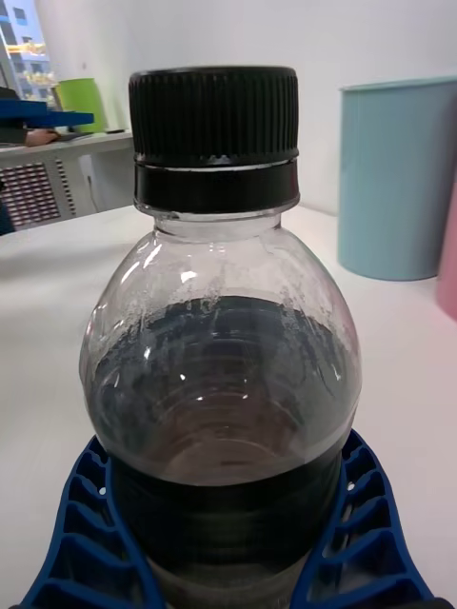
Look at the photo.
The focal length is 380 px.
<question>Need depth of the surface at column 261, row 21 from the camera. Answer in mm.</question>
<answer>736 mm</answer>
<question>depth of the surface at column 394, row 437
Answer in mm.</question>
<answer>274 mm</answer>
<question>How much distance separates the camera from the surface at column 93, row 31 in mm?</question>
<answer>1638 mm</answer>
<question>Compute the depth of the surface at column 440, row 338 in camera coordinates. Answer in mm.</question>
<answer>367 mm</answer>
<question>I want to know how far the surface at column 102, row 88 is from the camera. Answer in mm.</question>
<answer>1768 mm</answer>
